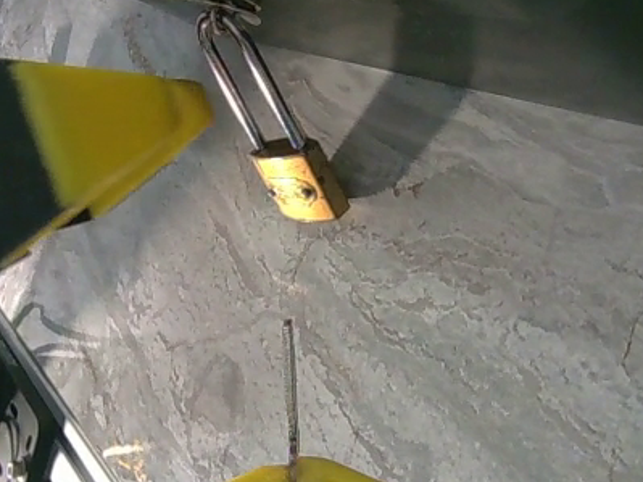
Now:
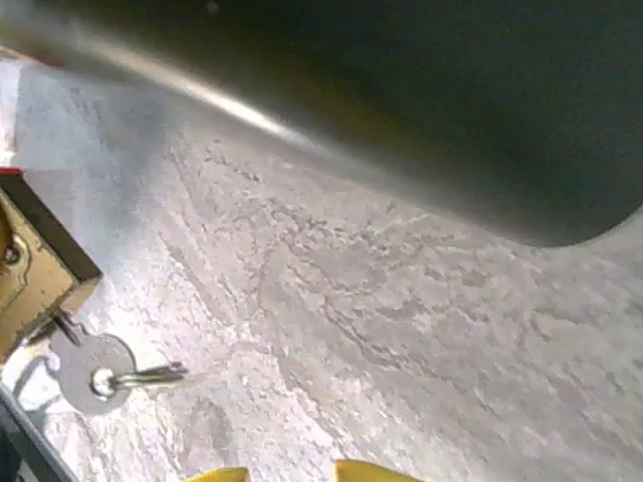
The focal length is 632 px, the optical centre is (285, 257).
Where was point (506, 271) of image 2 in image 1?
[502, 286]
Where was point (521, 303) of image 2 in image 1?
[509, 311]
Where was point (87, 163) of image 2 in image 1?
hidden
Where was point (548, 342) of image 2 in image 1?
[523, 342]
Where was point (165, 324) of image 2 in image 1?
[197, 288]
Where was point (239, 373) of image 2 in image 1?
[260, 336]
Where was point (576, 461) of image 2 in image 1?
[526, 430]
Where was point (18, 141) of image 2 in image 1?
hidden
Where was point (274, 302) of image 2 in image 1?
[306, 283]
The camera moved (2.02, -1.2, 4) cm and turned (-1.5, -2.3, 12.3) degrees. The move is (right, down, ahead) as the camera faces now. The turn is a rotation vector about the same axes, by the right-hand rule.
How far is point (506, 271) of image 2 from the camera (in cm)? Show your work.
Same point in image 1: (502, 286)
Lens distortion: small
With the camera's turn undone = (502, 286) rotated by (1.5, 2.3, -12.3) degrees = (530, 220)
Shift in y = 220 - 271 = -51 px
Pixels from centre = 220 - 257 = -37 px
Depth = (focal length · move down - pixels from centre · move ahead) / shift = (632 · (-1.2) - (-37) · 4) / (-51) = (-758.4 - (-148)) / (-51) = -610.4 / (-51) = 12.0 cm
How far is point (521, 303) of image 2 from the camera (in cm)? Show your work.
Same point in image 1: (509, 311)
Lens distortion: small
With the camera's turn undone = (509, 311) rotated by (1.5, 2.3, -12.3) degrees = (542, 243)
Shift in y = 243 - 303 = -60 px
Pixels from centre = 243 - 257 = -14 px
Depth = (focal length · move down - pixels from centre · move ahead) / shift = (632 · (-1.2) - (-14) · 4) / (-60) = (-758.4 - (-56)) / (-60) = -702.4 / (-60) = 11.7 cm
